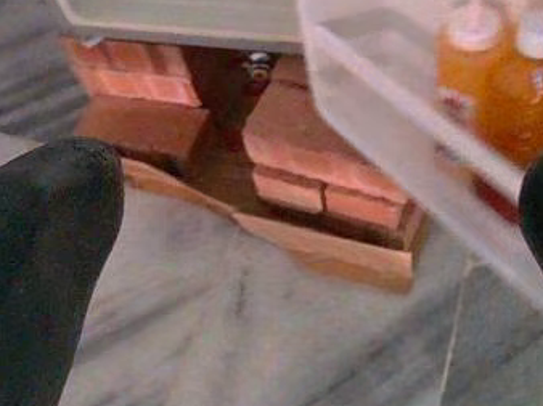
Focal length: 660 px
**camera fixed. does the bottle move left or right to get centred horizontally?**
left

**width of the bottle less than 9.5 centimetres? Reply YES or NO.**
YES

